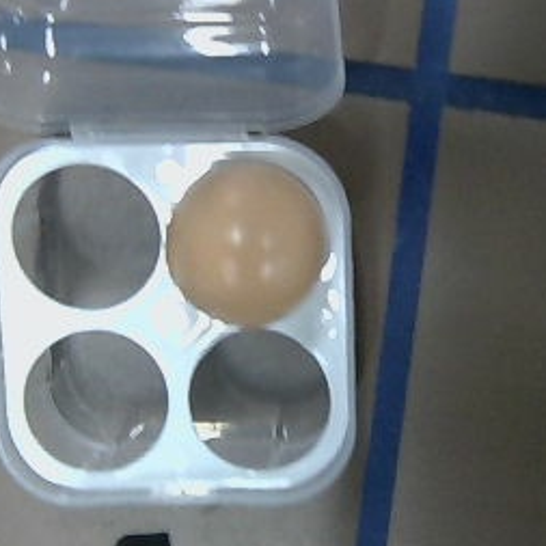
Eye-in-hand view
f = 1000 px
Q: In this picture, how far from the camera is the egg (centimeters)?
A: 24.8 centimeters
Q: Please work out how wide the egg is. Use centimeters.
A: 4.0 centimeters
